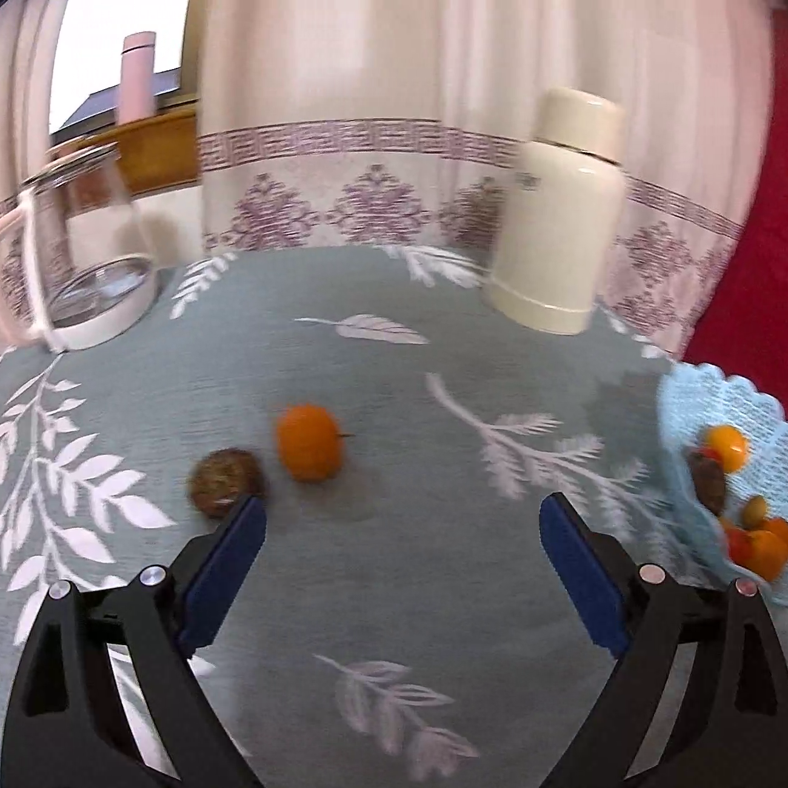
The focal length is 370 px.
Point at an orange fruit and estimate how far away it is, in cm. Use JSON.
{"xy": [308, 442], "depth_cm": 17.9}
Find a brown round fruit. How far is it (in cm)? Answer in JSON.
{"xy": [223, 484], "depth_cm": 16.4}
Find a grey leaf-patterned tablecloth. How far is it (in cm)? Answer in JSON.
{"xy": [403, 606], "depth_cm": 14.7}
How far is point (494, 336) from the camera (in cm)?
32.5
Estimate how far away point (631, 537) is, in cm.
17.5
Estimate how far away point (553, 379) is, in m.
0.28
